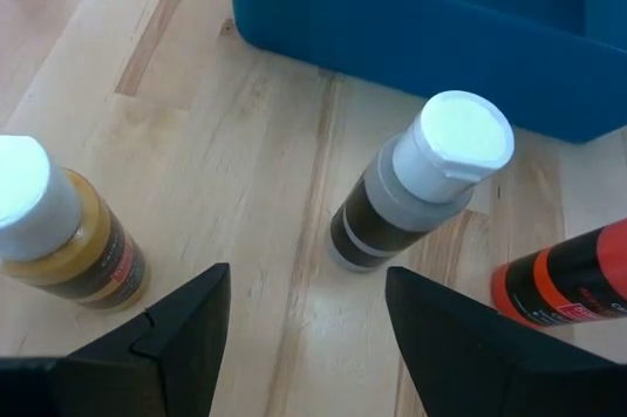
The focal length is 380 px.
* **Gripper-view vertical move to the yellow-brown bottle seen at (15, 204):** up
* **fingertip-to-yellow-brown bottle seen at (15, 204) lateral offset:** left by 0.067 meters
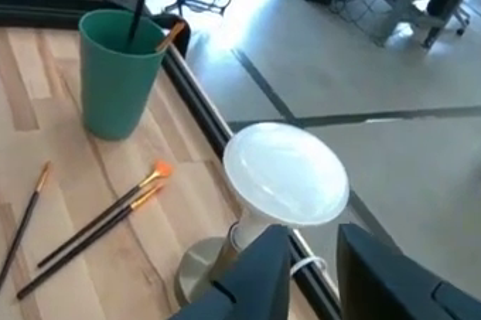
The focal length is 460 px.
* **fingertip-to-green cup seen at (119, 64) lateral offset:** left by 0.165 meters
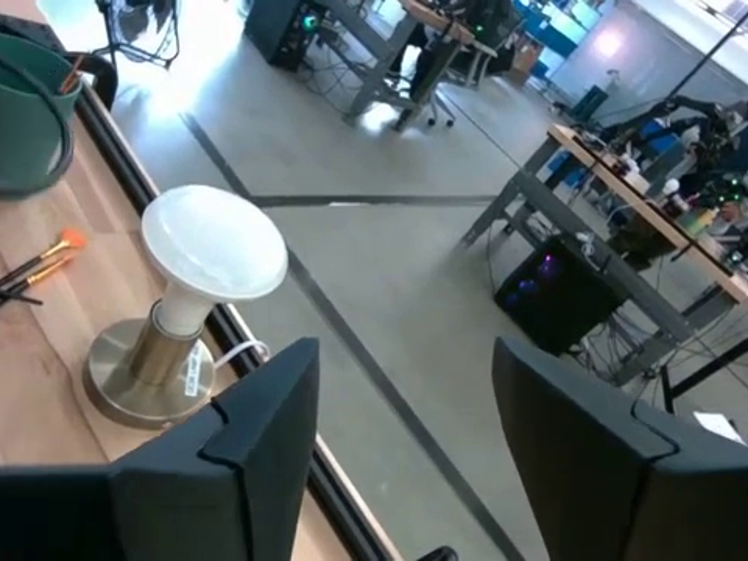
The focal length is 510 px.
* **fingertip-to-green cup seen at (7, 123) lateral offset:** left by 0.300 meters
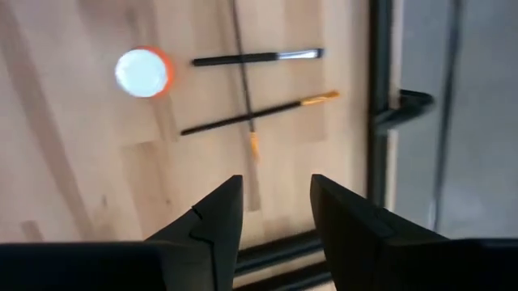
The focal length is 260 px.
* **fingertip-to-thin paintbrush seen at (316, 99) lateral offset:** right by 0.053 meters
